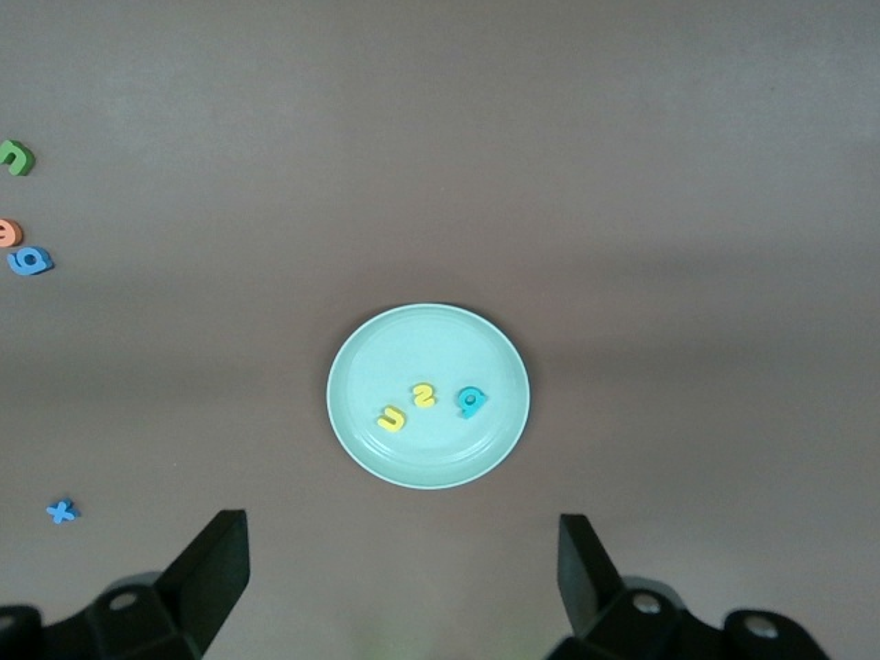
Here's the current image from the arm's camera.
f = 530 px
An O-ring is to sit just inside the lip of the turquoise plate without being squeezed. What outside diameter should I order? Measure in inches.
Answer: about 7 inches
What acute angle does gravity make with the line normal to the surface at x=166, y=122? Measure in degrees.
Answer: about 0 deg
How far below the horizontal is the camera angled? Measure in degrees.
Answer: about 73 deg
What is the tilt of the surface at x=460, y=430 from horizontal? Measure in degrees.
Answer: about 5 deg
